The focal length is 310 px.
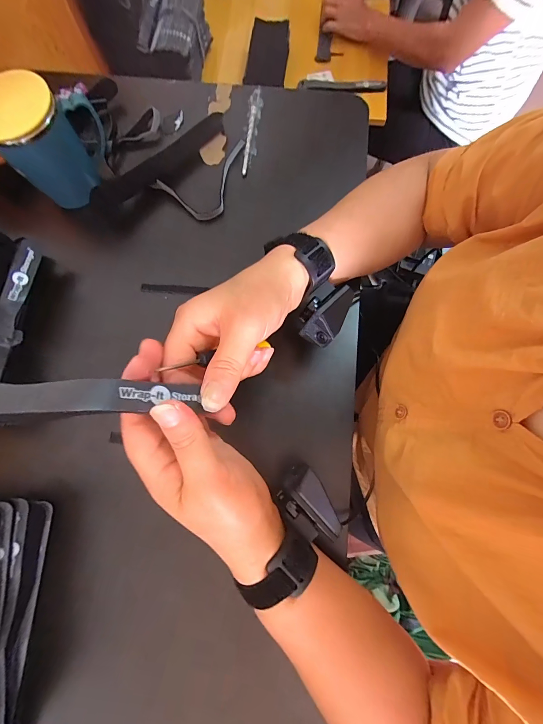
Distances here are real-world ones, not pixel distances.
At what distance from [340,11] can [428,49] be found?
0.841 ft

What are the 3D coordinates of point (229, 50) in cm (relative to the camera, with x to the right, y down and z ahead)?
(-12.3, -90.1, 91.0)

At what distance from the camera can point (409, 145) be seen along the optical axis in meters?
0.82

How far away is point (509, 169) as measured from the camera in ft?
0.78

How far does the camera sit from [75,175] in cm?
36.5

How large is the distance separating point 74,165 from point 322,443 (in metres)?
0.52

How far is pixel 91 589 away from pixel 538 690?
1.242ft

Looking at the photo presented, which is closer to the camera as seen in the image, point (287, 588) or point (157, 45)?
point (287, 588)

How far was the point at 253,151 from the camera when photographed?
16.08 inches

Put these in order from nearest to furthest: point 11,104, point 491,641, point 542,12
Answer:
point 491,641
point 11,104
point 542,12

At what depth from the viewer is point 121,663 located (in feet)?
1.03

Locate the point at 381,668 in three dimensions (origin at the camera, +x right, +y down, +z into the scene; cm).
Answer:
(7.9, 22.1, 22.7)

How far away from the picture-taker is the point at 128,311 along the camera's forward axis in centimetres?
36.7

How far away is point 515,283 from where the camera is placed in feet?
0.69

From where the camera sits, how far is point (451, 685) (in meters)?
0.22

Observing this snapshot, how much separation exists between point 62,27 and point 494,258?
2.440 feet

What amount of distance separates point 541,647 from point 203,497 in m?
0.20

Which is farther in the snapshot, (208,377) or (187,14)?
(187,14)

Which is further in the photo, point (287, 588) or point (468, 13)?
point (468, 13)

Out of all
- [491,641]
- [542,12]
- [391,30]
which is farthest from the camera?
[391,30]

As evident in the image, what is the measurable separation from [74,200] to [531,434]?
1.656 feet

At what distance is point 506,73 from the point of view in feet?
2.15

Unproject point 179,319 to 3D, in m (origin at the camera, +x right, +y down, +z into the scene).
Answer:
(-0.067, -0.031, 0.230)
